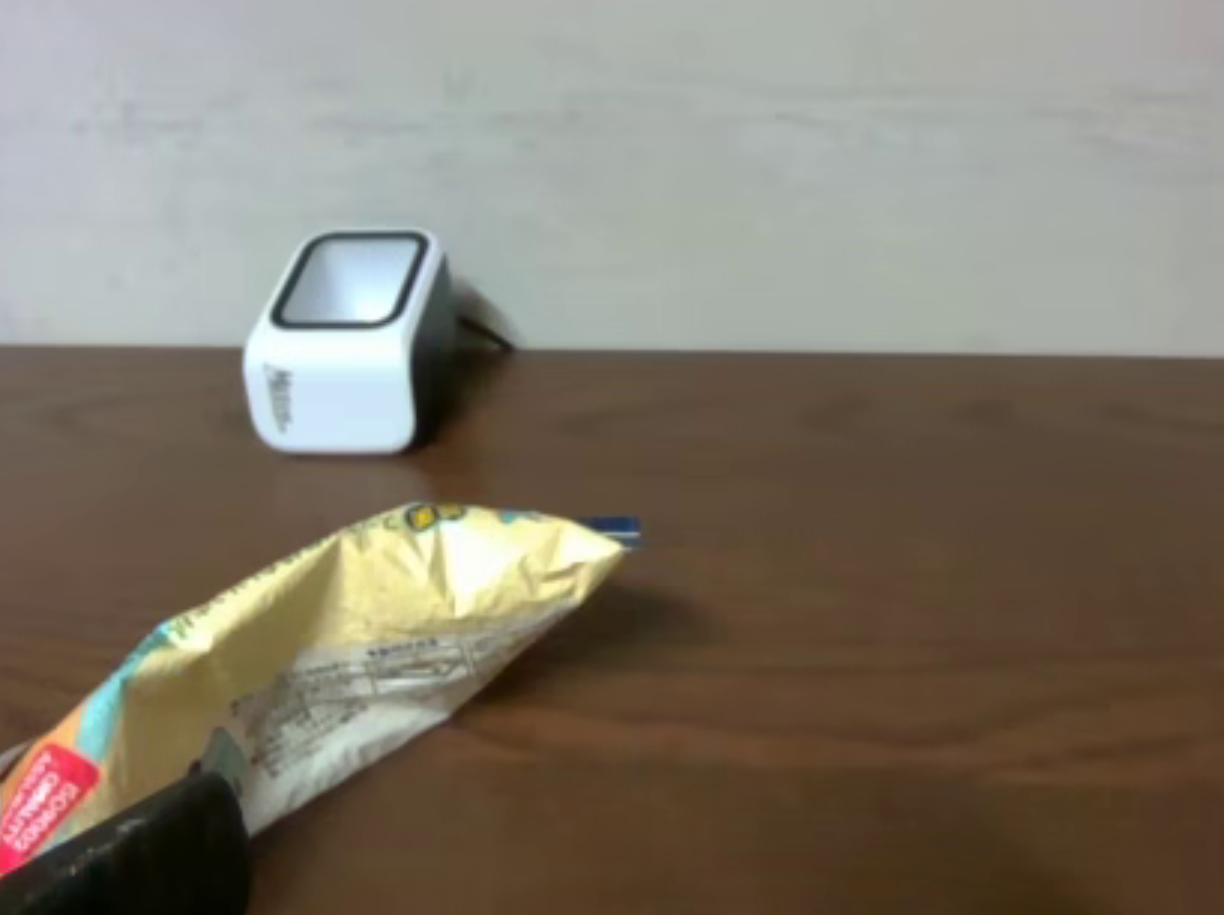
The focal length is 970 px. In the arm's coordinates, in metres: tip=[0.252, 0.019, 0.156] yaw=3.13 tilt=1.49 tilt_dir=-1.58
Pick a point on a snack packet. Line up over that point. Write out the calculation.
Snack packet: pixel (279, 686)
Spot straight below the gripper: below the image
Gap right in the image ≈ -0.132 m
Gap up in the image ≈ 0.151 m
Image right, in the arm's axes = (cos(yaw), sin(yaw)) = (cos(3.13), sin(3.13)) = (-1.000, 0.012)
Image up, in the arm's axes = (-sin(yaw), cos(yaw)) = (-0.012, -1.000)
Move = gap right × image right + gap up × image up = -0.132 × (-1.000, 0.012) + 0.151 × (-0.012, -1.000) = (0.130, -0.153) m
New position = tip + move = (0.252, 0.019) + (0.130, -0.153) = (0.382, -0.134) m
Length of the move = √(0.130² + (-0.153)²) = 0.201 m
Lined up before the move (within 0.02 m)? 0.201 ≥ 0.02, so no
